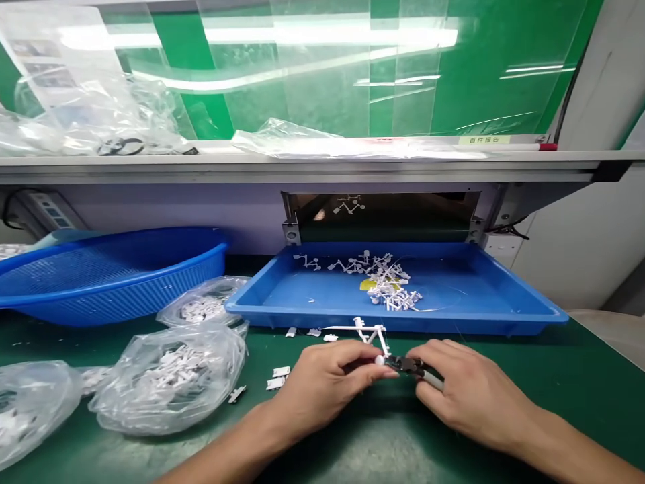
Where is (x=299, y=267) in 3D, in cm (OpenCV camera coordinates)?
(-6.4, 9.8, 63.9)

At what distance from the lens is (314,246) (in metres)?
0.760

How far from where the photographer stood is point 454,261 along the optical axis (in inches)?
22.59

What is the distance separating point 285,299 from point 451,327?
340 millimetres

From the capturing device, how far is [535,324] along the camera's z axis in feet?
0.975

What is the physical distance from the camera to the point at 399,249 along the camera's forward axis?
0.675 metres

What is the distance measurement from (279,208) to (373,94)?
430 millimetres

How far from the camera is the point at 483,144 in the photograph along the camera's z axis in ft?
1.336

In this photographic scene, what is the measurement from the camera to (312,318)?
16.36 inches

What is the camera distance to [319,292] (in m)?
0.515

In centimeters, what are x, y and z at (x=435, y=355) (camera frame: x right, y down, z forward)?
(12.7, 17.0, 22.4)

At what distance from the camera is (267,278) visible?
0.523 meters

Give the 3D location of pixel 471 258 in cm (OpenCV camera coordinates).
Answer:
(43.9, 6.6, 57.3)

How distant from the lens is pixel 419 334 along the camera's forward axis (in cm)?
36.0

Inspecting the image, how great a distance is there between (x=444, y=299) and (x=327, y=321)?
10.30 inches
